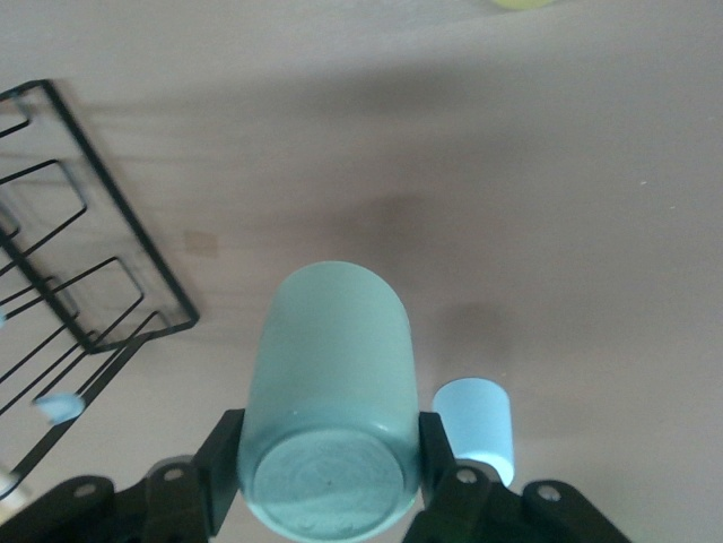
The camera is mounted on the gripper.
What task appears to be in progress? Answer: Picking up or placing a cup
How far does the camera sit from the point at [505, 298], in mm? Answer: around 375 mm
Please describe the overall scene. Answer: A pair of black gripper jaws holds a pale green cup above a plain, light greyish surface. A smaller light blue cup is just to the right of it, and a black wire rack stands on the left. Soft shadows fall across the surface, and a bit of a yellowish object shows at the top edge.
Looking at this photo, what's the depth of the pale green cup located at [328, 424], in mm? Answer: around 126 mm
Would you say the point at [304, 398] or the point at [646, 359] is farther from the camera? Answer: the point at [646, 359]
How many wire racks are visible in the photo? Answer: There is one wire rack visible.
